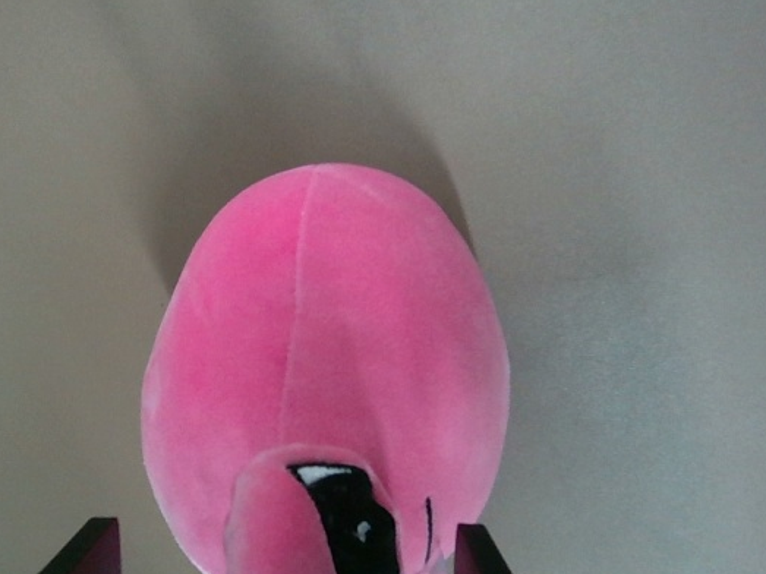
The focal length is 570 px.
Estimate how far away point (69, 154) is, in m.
0.268
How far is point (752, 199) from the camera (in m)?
0.206
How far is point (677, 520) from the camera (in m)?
0.285
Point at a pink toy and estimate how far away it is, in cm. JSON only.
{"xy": [327, 377], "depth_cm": 14.8}
